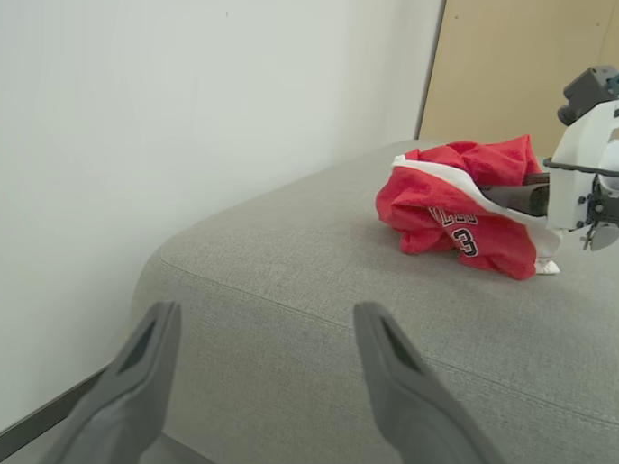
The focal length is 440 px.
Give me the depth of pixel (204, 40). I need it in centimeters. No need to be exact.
74 centimeters
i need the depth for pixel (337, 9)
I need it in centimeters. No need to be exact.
110 centimeters
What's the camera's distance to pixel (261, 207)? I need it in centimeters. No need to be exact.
59 centimeters
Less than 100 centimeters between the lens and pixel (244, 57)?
yes
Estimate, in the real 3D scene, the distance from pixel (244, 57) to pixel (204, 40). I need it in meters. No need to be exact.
0.12 meters
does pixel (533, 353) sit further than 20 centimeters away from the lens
yes
